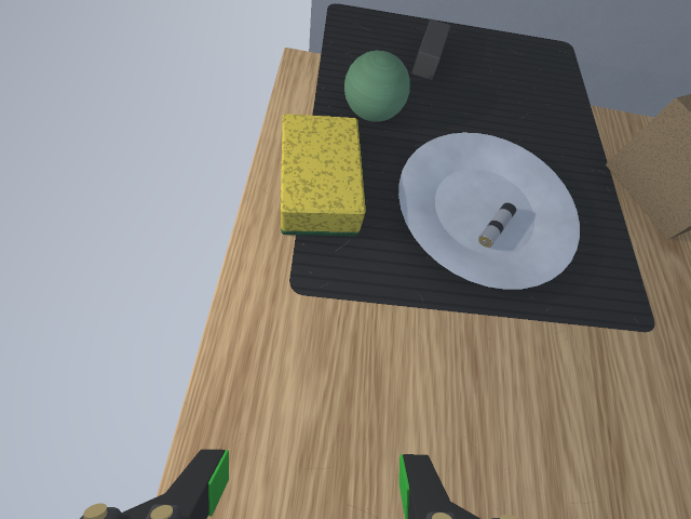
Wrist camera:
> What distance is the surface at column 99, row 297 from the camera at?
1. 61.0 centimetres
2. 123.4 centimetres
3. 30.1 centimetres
2
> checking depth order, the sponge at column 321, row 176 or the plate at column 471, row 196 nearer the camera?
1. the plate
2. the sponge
2
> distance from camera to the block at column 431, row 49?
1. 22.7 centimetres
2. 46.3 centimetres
2
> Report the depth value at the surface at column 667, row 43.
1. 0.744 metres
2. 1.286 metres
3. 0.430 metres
1
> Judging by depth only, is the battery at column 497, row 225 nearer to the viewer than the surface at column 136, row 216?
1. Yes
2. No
1
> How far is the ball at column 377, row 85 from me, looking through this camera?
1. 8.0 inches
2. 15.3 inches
2
